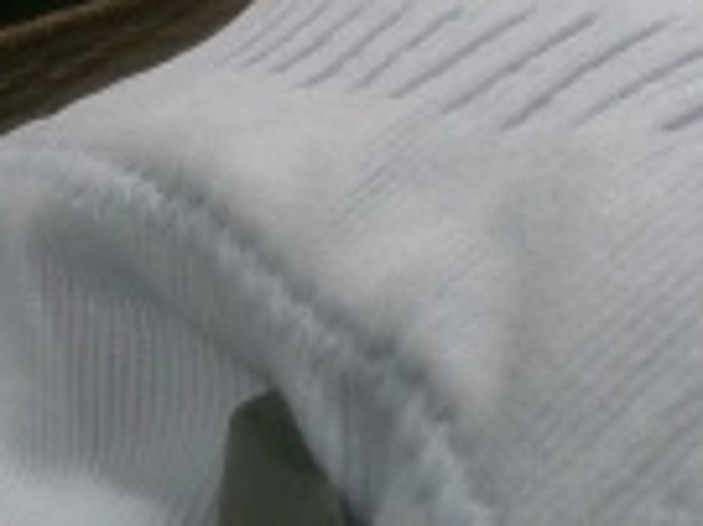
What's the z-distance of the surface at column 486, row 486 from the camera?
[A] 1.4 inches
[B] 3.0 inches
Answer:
[B] 3.0 inches
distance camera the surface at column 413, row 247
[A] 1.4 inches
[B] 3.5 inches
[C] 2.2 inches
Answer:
[B] 3.5 inches
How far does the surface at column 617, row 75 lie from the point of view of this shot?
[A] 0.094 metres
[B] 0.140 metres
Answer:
[A] 0.094 metres
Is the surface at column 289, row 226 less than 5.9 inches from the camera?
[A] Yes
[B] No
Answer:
[A] Yes
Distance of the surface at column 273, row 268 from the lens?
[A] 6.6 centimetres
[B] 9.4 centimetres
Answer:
[B] 9.4 centimetres
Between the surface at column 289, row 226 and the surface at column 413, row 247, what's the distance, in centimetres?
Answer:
1.1 centimetres
